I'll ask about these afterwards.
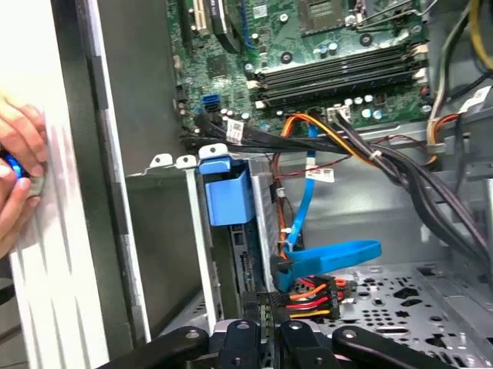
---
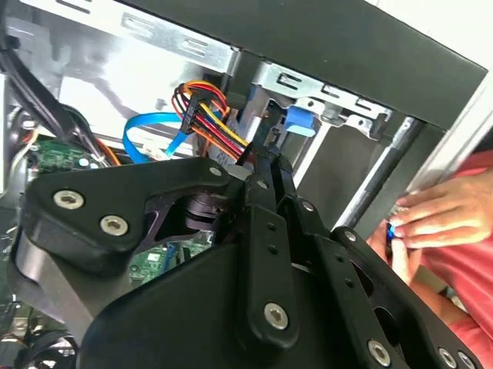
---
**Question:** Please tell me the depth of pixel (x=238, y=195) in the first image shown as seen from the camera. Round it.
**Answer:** 18 cm

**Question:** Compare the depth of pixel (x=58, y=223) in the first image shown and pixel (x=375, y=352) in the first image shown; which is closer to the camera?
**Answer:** pixel (x=375, y=352) in the first image shown

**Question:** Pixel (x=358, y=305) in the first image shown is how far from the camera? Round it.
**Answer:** 26 cm

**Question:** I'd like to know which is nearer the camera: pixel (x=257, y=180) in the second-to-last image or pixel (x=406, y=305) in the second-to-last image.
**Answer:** pixel (x=257, y=180) in the second-to-last image

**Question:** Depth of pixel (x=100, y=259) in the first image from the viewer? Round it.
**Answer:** 18 cm

